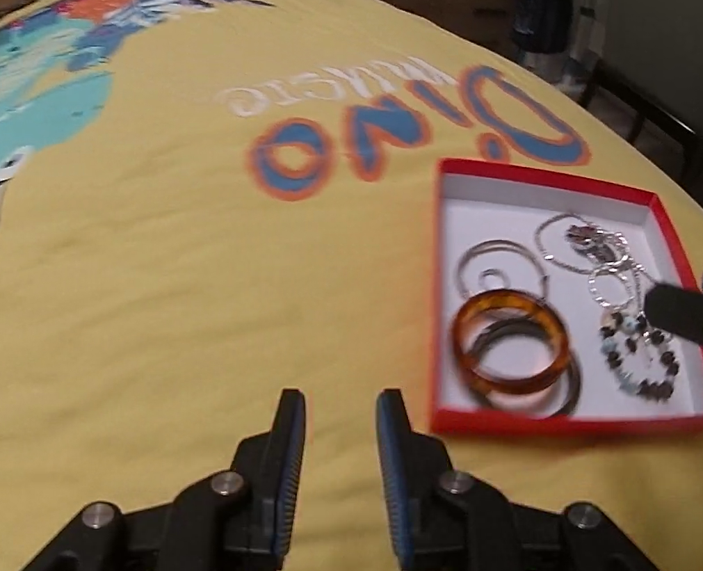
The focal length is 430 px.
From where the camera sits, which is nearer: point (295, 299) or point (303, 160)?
point (295, 299)

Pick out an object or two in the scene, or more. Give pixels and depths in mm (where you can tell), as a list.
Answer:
- amber bangle (511, 340)
- grey chair (688, 30)
- bed (104, 274): 290 mm
- silver chain necklace (591, 246)
- dark beaded bracelet (643, 361)

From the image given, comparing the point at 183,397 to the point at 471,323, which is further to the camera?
the point at 471,323

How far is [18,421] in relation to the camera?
0.213 m

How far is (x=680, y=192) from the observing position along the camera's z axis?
1.271 ft

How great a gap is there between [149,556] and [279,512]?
28 mm

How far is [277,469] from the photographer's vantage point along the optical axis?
0.273 feet

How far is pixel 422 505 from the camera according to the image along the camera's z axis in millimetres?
75

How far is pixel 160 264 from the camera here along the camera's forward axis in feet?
0.968

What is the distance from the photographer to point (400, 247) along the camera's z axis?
0.307 meters

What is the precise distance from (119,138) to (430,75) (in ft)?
1.254

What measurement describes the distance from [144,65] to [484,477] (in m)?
0.712

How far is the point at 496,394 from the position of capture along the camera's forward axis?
0.236 meters

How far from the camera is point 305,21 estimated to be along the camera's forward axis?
0.688 m

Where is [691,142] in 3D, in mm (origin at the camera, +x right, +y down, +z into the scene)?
(767, -322, 695)

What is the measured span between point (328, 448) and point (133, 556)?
6.39 inches

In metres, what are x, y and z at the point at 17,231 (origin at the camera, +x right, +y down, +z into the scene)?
(-0.328, -0.055, 0.323)

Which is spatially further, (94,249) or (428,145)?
(428,145)
